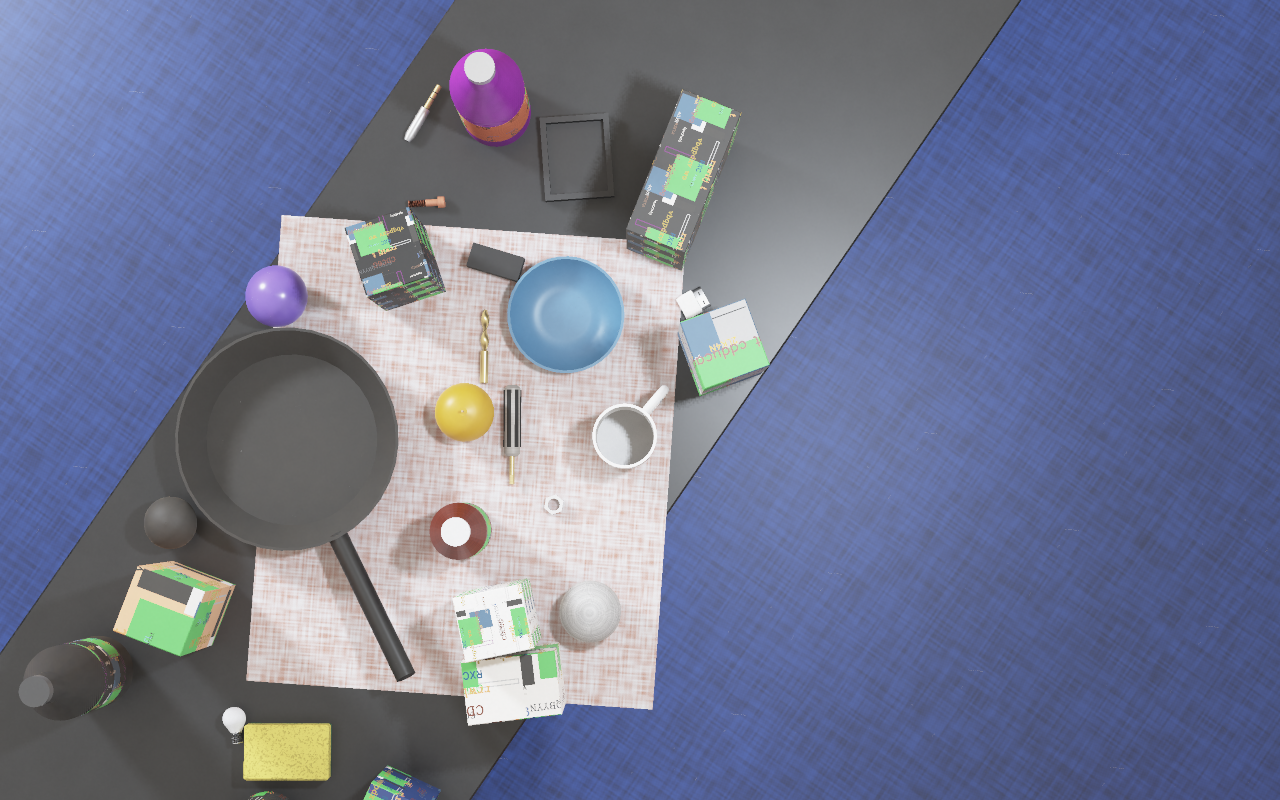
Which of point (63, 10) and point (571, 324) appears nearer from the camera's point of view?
point (571, 324)

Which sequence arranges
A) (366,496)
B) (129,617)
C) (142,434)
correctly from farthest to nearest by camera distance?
(142,434), (366,496), (129,617)

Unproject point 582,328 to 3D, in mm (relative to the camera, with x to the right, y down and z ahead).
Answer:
(-63, -78, 2830)

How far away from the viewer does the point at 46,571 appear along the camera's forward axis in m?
3.464

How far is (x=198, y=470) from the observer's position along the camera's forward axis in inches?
110.46

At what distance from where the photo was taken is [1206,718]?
136.13 inches

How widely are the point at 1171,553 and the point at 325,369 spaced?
1253 millimetres

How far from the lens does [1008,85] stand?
348.8cm

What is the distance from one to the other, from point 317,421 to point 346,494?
8.6cm

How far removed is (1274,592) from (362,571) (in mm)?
1337

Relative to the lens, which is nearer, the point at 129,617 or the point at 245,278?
the point at 129,617

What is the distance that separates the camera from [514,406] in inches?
110.78

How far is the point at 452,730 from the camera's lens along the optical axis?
281.9 centimetres

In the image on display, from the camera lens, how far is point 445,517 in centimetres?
271.2

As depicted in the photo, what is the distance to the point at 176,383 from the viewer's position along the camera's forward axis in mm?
3473

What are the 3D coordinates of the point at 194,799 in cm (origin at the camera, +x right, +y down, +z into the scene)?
(-48.3, 43.3, 281.6)

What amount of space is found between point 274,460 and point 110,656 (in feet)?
0.904
